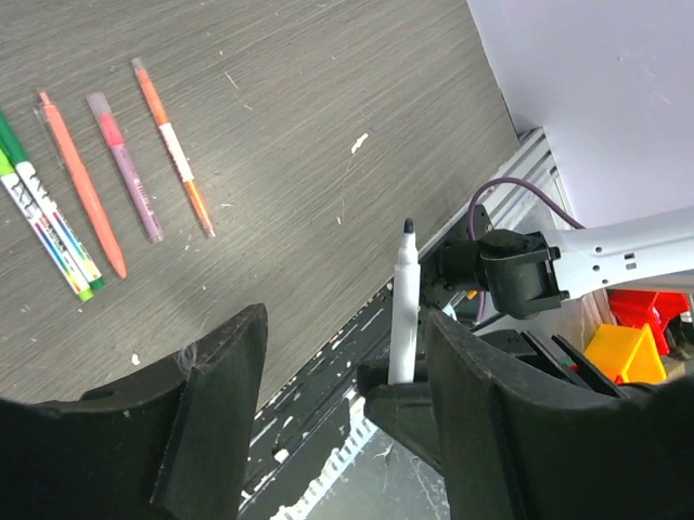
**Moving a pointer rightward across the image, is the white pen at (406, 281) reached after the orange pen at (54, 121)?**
yes

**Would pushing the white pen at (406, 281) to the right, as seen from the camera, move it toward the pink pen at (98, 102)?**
no

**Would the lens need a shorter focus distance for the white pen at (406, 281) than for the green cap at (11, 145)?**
yes

